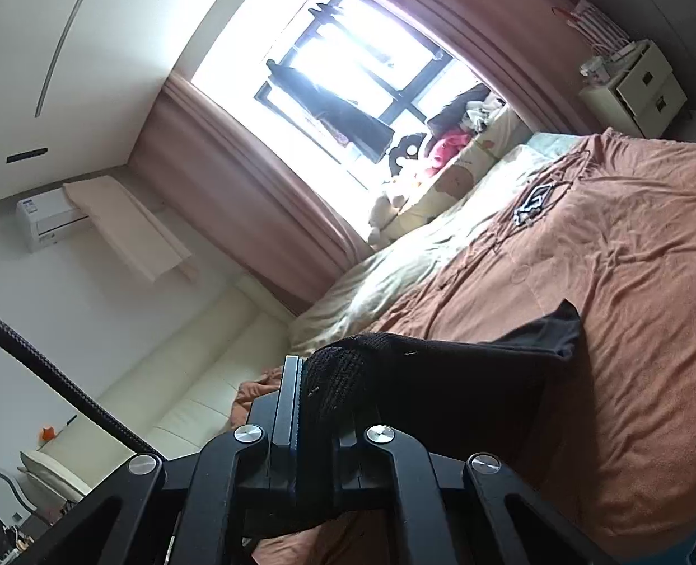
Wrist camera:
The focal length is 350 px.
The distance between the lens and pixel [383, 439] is 85 millimetres.
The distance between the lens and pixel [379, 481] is 76 millimetres.
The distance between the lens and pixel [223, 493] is 62 millimetres.
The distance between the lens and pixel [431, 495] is 64 millimetres.
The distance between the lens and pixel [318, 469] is 90 millimetres.
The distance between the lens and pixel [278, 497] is 71 millimetres.
